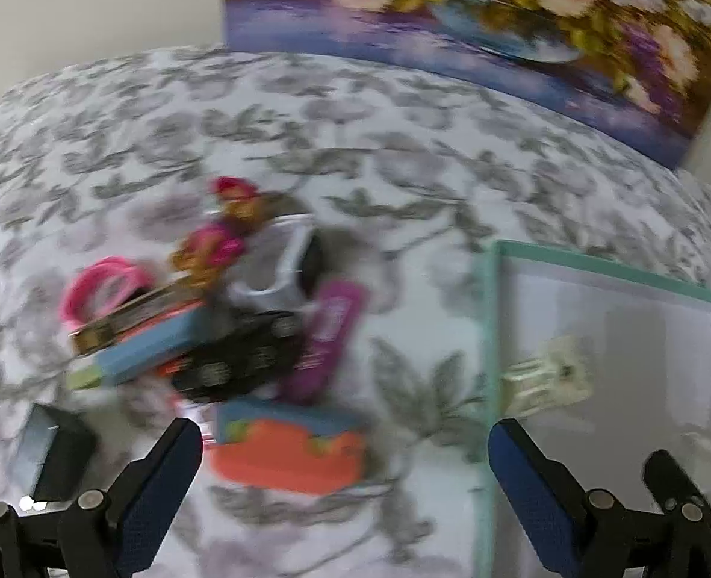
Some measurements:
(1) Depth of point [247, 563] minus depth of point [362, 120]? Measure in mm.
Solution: -152 mm
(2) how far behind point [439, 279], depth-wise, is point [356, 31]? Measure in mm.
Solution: 100 mm
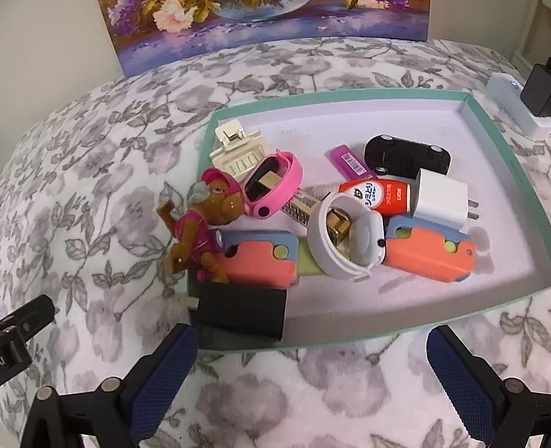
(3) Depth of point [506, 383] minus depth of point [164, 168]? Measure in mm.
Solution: -240 mm
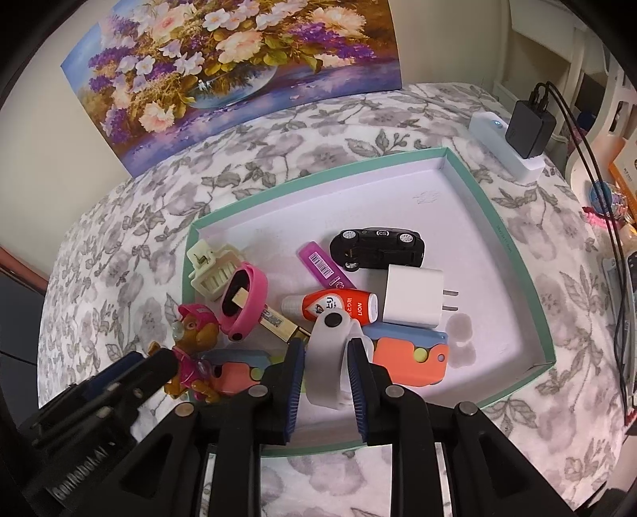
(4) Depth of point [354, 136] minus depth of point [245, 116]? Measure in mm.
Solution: -71 mm
